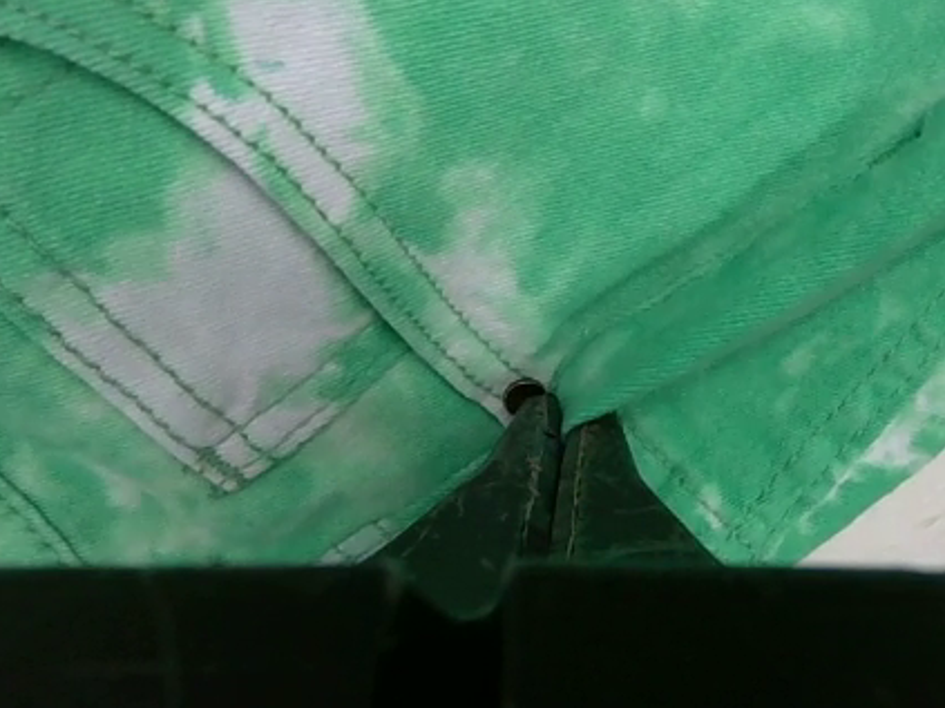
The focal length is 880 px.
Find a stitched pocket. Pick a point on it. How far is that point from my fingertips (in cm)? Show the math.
Where the fingertips would meet: at (574, 424), depth ≈ 14.9 cm
Stitched pocket: at (119, 240), depth ≈ 13.2 cm
Ahead = object depth − fingertip depth = 13.2 − 14.9 = -1.7 cm
Right of the fingertips ≈ -6.8 cm
Down from the fingertips ≈ -3.0 cm
Straight-line distance = √(ahead² + right² + down²) = √((-1.7)² + (-6.8)² + (-3.0)²) = 7.6 cm
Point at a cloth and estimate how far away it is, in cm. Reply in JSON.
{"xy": [745, 115], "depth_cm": 14.4}
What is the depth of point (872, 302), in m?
0.163
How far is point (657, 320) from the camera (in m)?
0.151
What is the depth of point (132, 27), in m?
0.122
